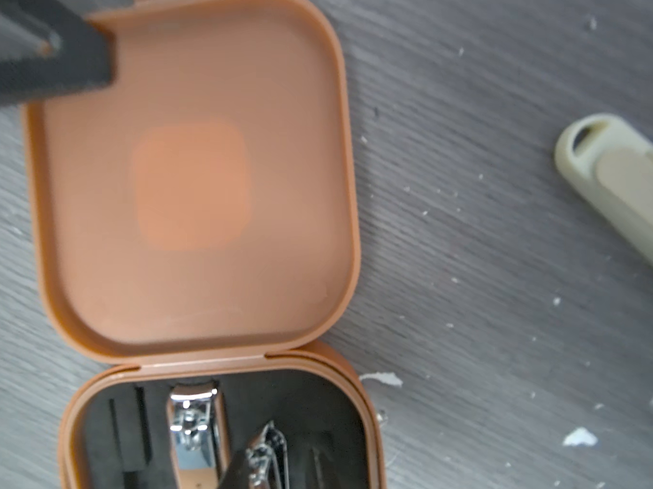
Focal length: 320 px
| Euclidean distance to the tan case at (190, 288) from fingertips (millimeters) | 62 |
